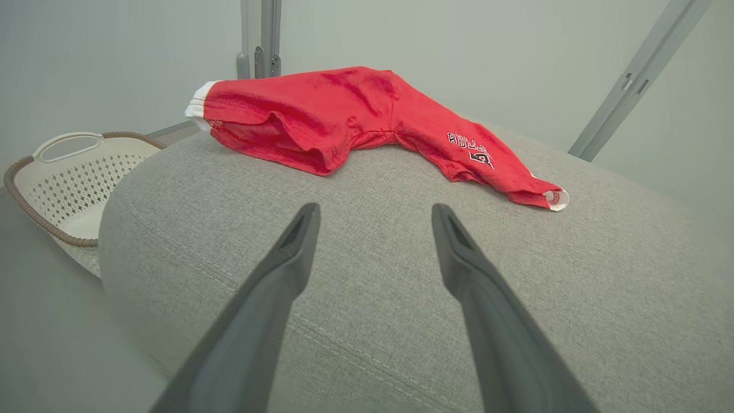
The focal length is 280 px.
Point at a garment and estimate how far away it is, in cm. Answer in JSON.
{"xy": [291, 119], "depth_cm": 25.2}
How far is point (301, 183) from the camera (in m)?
0.24
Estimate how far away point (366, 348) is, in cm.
16.9
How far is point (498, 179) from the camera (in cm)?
27.5
